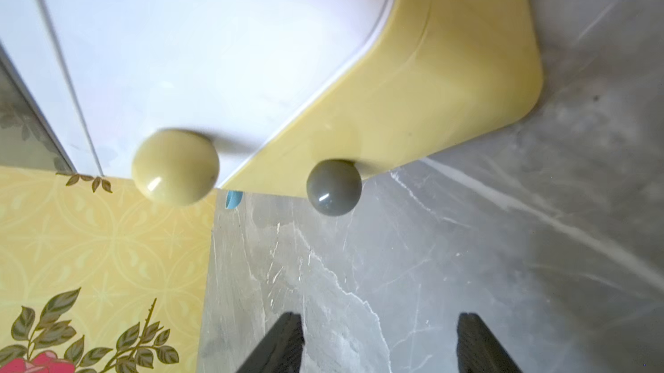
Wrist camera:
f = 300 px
<question>From the hand camera, give the dark grey knob at pixel (333, 179)'s vertical offset from the gripper centerline. Measure in centimetres.</question>
<answer>up 1.3</answer>
<question>How much do the fingers need to go left or right to get in line with the dark grey knob at pixel (333, 179) in centimetres?</question>
<answer>left 2.1</answer>
<question>Could you estimate how far the dark grey knob at pixel (333, 179) is from the camera in centimetres?</question>
<answer>14.8</answer>
